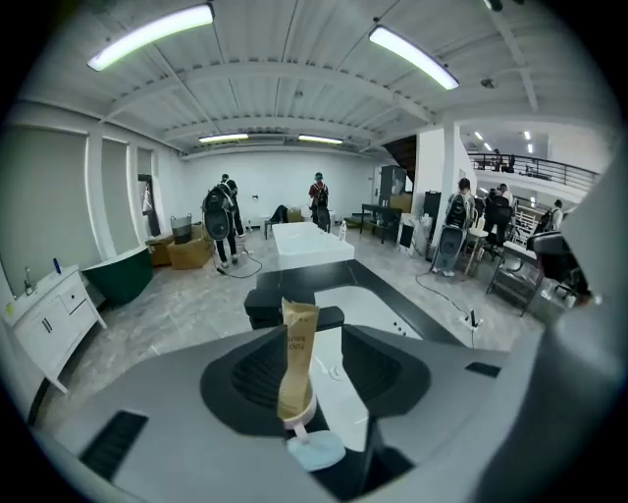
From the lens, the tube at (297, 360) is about 0.156 meters away.
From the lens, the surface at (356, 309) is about 0.490 meters away.
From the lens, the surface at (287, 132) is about 3.364 meters away.
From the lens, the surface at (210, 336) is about 1.045 meters away.
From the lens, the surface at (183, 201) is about 3.515 meters away.
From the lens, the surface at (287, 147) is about 3.774 meters away.
